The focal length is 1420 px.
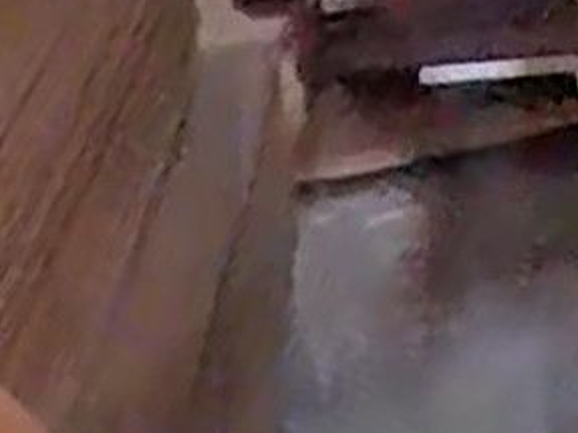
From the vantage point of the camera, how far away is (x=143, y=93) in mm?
1139

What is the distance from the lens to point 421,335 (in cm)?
200.6

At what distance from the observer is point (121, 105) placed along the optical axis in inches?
45.50

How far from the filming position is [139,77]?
1124mm

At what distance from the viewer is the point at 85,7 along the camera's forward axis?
108.5 centimetres
